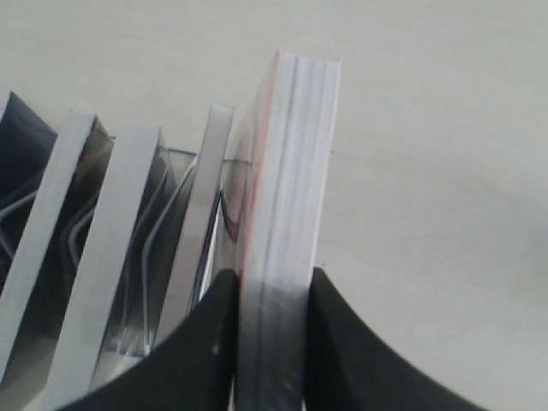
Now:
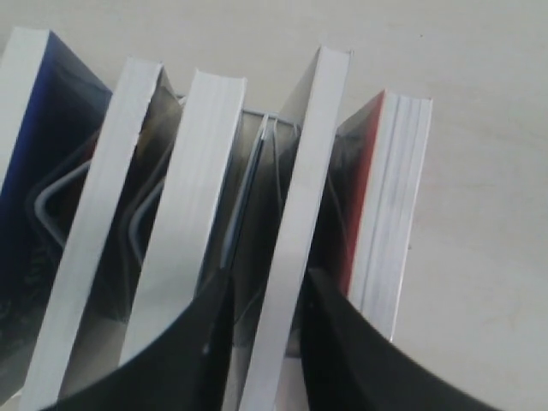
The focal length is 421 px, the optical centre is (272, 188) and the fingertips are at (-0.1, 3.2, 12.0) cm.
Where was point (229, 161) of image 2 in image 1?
[152, 190]
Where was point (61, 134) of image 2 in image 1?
[15, 168]
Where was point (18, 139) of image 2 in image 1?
out of view
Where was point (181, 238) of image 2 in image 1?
[108, 244]
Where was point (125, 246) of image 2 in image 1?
[65, 254]
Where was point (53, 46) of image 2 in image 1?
[12, 102]
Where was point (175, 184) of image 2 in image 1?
[104, 203]
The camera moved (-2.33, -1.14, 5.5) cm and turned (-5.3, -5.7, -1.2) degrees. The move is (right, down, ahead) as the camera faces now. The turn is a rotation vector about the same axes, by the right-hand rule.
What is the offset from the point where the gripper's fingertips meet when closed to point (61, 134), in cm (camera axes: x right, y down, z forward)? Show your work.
Match in image 1: (15, 168)
Lens distortion: small
With the camera's turn undone = (15, 168) rotated by (5.3, 5.7, 1.2) degrees = (68, 126)
Shift in y = 126 - 134 = -8 px, too small to triangulate
Depth ≈ 16.8 cm
Right of the camera = (x - centre x) × depth / focal length = (61 - 272) × 16.8 / 421 = -8.4 cm
Down from the camera = (y - centre y) × depth / focal length = (134 - 188) × 16.8 / 421 = -2.2 cm
Offset = (right, down, depth) - fingertips = (-8.4, -2.2, 16.8) - (-0.1, 3.2, 12.0) = (-8.3, -5.4, 4.8) cm
Between the fingers? no
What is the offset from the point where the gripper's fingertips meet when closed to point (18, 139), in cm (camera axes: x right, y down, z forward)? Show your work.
Match in image 1: out of view, so can't triangulate
Depth ≈ 13.9 cm
Right of the camera = (x - centre x) × depth / focal length = (18 - 272) × 13.9 / 421 = -8.4 cm
Down from the camera = (y - centre y) × depth / focal length = (139 - 188) × 13.9 / 421 = -1.6 cm
Offset = (right, down, depth) - fingertips = (-8.4, -1.6, 13.9) - (-0.1, 3.2, 12.0) = (-8.3, -4.8, 1.9) cm
Between the fingers? no
